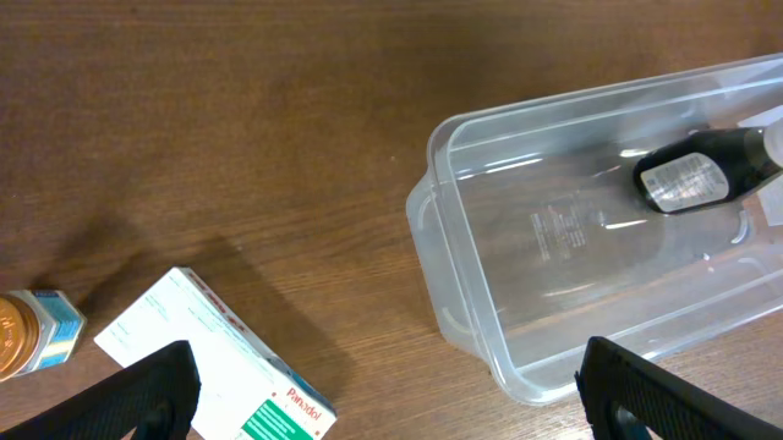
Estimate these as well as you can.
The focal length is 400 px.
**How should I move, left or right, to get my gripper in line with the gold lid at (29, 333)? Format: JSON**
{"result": "left"}

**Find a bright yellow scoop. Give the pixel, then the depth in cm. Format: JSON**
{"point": null, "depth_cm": null}

